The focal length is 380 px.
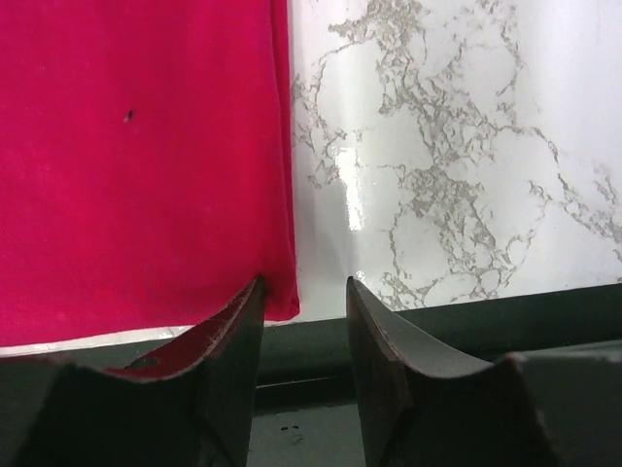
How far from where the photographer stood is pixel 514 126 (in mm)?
148

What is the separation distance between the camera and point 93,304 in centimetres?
14.6

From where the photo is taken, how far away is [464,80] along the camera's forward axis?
143 millimetres

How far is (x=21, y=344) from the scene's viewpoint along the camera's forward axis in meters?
0.15

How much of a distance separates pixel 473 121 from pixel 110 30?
0.14 meters

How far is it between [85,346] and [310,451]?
4.28 inches

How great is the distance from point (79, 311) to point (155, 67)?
0.316 ft

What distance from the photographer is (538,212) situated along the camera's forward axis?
6.14 inches

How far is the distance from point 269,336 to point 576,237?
0.14 m

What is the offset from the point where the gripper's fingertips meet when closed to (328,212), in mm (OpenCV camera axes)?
(9, -29, 2)

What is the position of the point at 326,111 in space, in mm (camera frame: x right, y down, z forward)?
(6, -46, 143)

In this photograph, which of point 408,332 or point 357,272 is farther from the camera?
point 357,272

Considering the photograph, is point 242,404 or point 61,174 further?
point 61,174

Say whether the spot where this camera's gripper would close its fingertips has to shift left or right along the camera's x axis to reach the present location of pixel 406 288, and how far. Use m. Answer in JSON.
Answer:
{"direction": "right", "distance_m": 0.043}

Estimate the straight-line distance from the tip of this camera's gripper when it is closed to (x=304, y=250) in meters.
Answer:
0.01

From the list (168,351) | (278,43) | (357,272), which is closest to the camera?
(168,351)

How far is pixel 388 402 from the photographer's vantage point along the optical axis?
71 mm

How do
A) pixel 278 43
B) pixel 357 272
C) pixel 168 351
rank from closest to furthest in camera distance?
pixel 168 351 → pixel 278 43 → pixel 357 272

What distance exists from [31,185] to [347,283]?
122 millimetres

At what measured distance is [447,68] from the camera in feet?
0.47

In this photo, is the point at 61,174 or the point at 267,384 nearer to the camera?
the point at 61,174

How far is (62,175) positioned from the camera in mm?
137

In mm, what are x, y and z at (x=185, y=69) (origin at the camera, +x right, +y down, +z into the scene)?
(-44, -58, 133)

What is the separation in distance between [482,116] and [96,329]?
6.81 inches

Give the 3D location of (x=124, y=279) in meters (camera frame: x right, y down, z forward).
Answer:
(-0.071, 0.017, 0.145)

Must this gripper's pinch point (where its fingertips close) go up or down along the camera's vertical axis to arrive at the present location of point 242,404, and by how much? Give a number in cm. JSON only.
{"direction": "down", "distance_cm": 2.3}

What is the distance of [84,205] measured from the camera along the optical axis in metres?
0.14
